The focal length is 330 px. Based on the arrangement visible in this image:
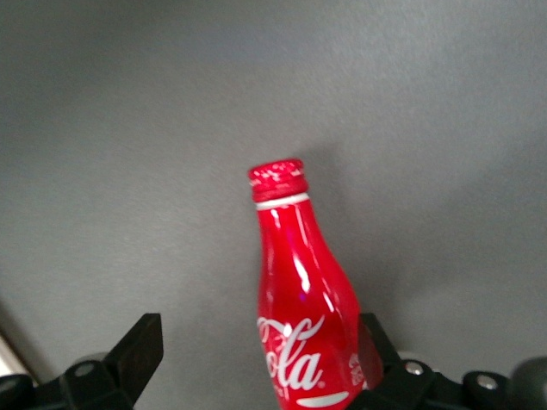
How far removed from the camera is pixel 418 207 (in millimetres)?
173

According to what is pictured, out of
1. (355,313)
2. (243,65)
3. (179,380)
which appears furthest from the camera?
(179,380)

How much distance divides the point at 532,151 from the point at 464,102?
0.04 m

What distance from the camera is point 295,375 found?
0.472 feet

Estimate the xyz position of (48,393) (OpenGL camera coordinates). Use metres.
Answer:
(-0.064, -0.054, -0.095)

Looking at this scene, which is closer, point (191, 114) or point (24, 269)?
point (191, 114)

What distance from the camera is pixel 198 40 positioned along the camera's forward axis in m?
0.18

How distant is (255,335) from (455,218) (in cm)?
12.8

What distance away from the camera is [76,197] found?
20.3cm

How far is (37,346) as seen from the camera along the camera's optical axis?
8.53 inches

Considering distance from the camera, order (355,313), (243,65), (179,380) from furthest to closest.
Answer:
(179,380) > (243,65) > (355,313)

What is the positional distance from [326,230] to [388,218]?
3.4 cm

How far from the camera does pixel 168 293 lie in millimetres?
199

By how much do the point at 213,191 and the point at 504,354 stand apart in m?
0.18

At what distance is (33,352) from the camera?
21.8 cm

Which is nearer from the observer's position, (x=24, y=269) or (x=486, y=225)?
(x=486, y=225)

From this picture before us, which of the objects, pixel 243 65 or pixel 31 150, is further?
pixel 31 150

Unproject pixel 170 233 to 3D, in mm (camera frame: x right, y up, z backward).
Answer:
(-60, -17, -195)

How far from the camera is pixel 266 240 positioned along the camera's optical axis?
15.5cm

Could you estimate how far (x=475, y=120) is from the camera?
165mm

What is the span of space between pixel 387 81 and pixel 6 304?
0.891ft

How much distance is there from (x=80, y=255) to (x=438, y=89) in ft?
0.74

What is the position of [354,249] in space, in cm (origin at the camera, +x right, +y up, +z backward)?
(4.4, -2.4, -18.0)
